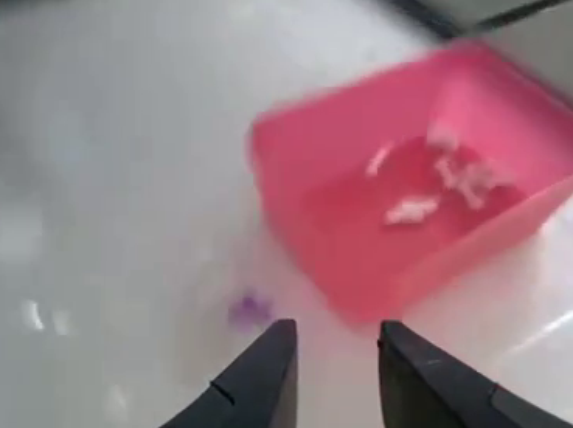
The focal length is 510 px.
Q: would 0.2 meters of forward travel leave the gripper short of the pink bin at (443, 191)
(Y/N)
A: Y
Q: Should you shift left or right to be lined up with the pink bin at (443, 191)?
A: right
